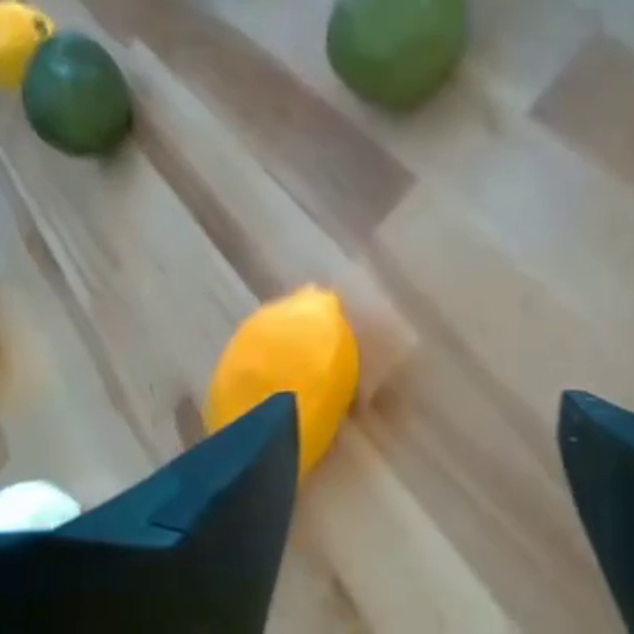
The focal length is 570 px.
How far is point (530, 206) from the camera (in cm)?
20.7
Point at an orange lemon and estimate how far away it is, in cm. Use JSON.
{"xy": [284, 374], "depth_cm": 19.2}
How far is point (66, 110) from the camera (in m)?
0.299
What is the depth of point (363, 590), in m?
0.211
